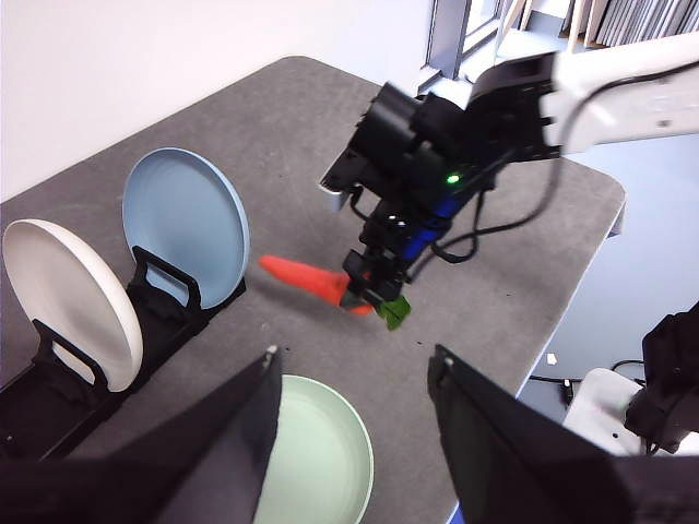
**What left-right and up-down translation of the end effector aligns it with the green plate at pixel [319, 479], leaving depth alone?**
0.039 m left and 0.311 m down

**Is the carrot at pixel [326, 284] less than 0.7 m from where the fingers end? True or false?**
true

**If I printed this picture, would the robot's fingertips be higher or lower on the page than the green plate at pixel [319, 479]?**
higher

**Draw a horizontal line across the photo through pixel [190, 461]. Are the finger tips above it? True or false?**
true

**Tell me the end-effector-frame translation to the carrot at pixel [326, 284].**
0.036 m left, 0.147 m down and 0.401 m forward

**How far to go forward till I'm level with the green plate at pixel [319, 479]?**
0.280 m

